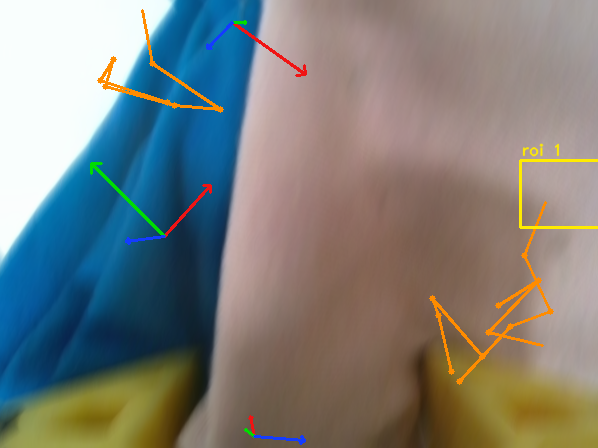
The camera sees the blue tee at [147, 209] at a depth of 7.9 cm.
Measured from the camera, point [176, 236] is 8.1 cm away.
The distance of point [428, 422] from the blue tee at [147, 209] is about 7.4 cm.
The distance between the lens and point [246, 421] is 6.9 cm.
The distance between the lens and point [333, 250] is 7.0 cm.
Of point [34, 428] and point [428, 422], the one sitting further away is point [428, 422].
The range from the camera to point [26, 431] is 6.0 cm.
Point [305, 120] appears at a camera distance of 6.6 cm.
